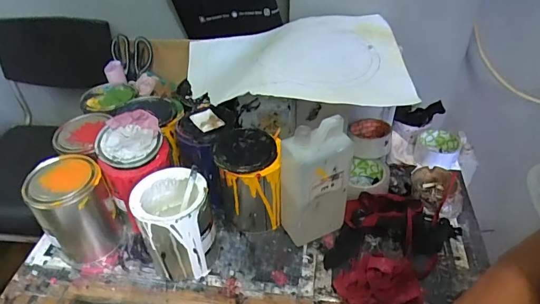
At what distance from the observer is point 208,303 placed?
22.89 inches

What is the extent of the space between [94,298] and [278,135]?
0.378 m

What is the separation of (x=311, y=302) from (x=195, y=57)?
1.613ft

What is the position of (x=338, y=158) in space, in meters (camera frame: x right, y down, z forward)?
(0.098, 0.009, 0.560)

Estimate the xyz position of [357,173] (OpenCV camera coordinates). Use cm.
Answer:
(17.1, 4.2, 76.4)

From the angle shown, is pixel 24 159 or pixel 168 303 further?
pixel 24 159

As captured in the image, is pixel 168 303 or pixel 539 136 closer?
pixel 168 303

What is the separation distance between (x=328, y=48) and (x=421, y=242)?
368 mm

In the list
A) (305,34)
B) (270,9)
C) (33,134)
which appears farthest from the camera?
(33,134)

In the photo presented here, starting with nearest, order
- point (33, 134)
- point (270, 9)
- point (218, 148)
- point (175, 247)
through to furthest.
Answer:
1. point (175, 247)
2. point (218, 148)
3. point (270, 9)
4. point (33, 134)

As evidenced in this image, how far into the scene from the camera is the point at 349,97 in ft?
1.945

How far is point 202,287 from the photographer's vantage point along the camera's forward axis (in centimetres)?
60.1

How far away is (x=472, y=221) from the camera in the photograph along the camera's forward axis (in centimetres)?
68.0

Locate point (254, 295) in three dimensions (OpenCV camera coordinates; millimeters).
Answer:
(-23, 216, 588)

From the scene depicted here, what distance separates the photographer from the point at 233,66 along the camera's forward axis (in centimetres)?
69.3

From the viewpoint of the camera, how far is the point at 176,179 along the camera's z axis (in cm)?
60.3

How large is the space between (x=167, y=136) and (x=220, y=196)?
141 mm

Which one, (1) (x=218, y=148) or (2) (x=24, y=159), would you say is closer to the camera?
(1) (x=218, y=148)

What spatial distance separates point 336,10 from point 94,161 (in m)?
0.552

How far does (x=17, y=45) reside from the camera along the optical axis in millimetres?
981

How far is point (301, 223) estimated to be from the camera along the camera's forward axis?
0.620 metres

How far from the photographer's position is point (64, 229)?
59.5 centimetres

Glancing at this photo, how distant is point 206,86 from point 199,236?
10.46 inches
